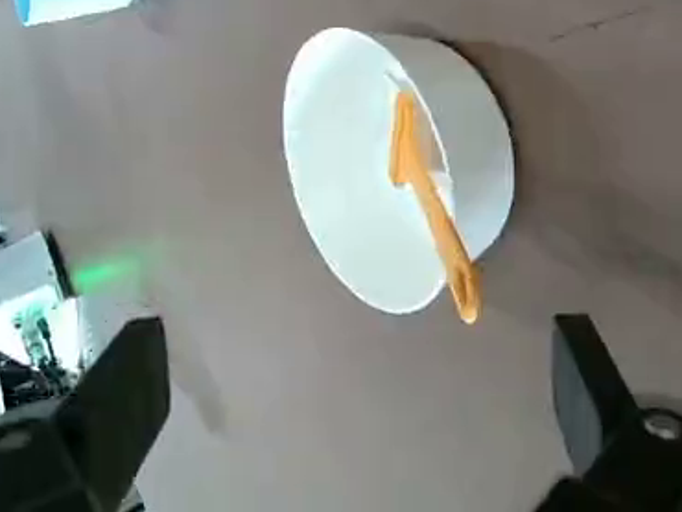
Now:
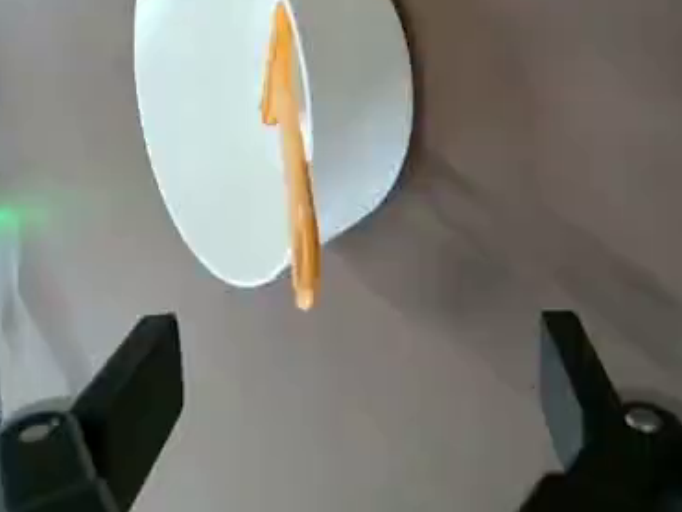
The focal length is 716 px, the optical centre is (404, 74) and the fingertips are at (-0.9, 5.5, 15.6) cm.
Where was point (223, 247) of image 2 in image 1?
[376, 284]
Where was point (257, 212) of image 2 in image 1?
[397, 255]
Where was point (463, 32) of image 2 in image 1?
[549, 110]
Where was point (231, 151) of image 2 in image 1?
[368, 209]
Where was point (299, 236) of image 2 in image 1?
[459, 274]
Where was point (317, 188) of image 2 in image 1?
[458, 237]
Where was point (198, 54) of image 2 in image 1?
[333, 135]
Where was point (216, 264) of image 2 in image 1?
[372, 298]
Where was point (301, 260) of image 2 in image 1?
[464, 291]
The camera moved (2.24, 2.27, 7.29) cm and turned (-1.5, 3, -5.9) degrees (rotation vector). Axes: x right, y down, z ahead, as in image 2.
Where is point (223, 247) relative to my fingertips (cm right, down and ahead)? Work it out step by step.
Match in image 1: (376, 284)
Lens distortion: small
With the camera's turn undone = (376, 284) rotated by (1.5, -3, 5.9) degrees = (318, 259)
Parallax in x = 318 - 223 = 95 px
Pixels from centre = 318 - 404 = -86 px
Depth = (focal length × move right - pixels from centre × move ahead) / parallax = (716 × 2.24 - (-86) × 7.29) / 95 = (1603.84 - (-626.94)) / 95 = 2230.78 / 95 = 23.5 cm
Right of the camera = (x - centre x) × depth / focal length = (223 - 404) × 23.5 / 716 = -5.9 cm
Down from the camera = (y - centre y) × depth / focal length = (247 - 74) × 23.5 / 716 = 5.7 cm
From the fingertips = (right, down, depth) - fingertips = (-5.9, 5.7, 23.5) - (-0.9, 5.5, 15.6) = (-5.0, 0.2, 7.9) cm
Between the fingers? no
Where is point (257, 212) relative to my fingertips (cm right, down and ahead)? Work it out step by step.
Match in image 1: (397, 255)
Lens distortion: small
With the camera's turn undone = (397, 255) rotated by (1.5, -3, 5.9) degrees = (342, 232)
Parallax in x = 342 - 257 = 85 px
Pixels from centre = 342 - 404 = -62 px
Depth = (focal length × move right - pixels from centre × move ahead) / parallax = (716 × 2.24 - (-62) × 7.29) / 85 = (1603.84 - (-451.98)) / 85 = 2055.82 / 85 = 24.2 cm
Right of the camera = (x - centre x) × depth / focal length = (257 - 404) × 24.2 / 716 = -5.0 cm
Down from the camera = (y - centre y) × depth / focal length = (212 - 74) × 24.2 / 716 = 4.7 cm
From the fingertips = (right, down, depth) - fingertips = (-5.0, 4.7, 24.2) - (-0.9, 5.5, 15.6) = (-4.1, -0.8, 8.6) cm
Between the fingers? no
